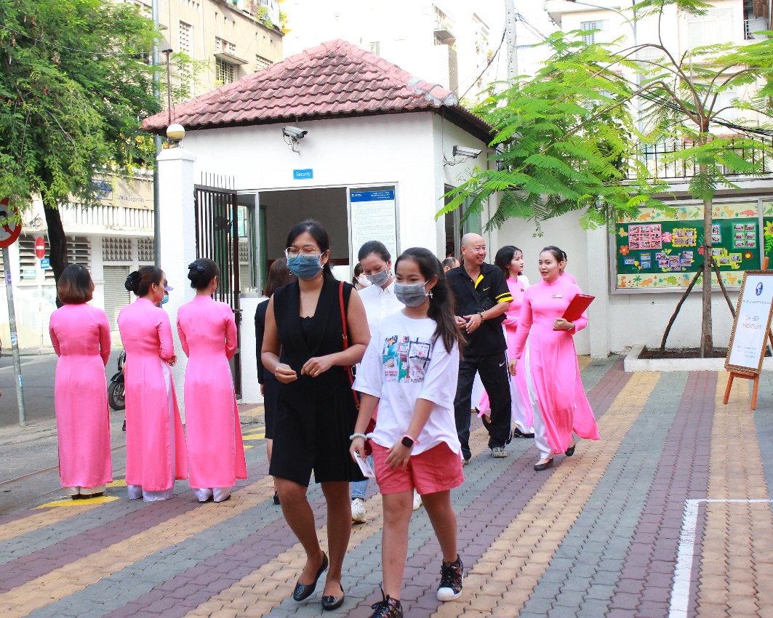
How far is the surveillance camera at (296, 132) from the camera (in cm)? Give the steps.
Endpoints: (282, 128), (305, 135)
Physical size: about 34.0 cm
Size in the image = sqrt((305 - 282)^2 + (135 - 128)^2) = 24 px
Focal length: about 920 px
Distance from the camera = focal length * physical size / size in the image = 920 * 34.0 / 24 = 1303.3 cm
